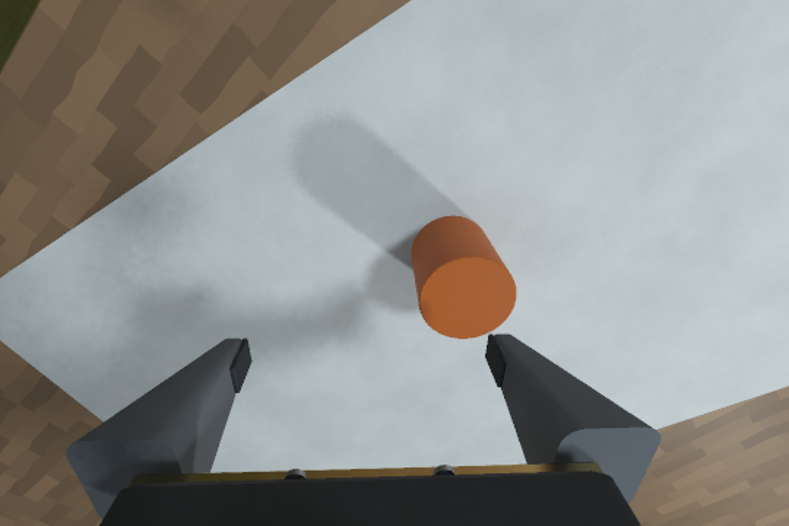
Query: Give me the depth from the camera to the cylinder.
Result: 19cm
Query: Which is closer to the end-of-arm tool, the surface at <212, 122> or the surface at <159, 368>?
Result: The surface at <212, 122>
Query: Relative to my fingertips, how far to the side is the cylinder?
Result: 5cm to the right
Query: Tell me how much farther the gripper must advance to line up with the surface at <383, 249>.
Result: 11cm
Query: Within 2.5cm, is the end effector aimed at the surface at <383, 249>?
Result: Yes
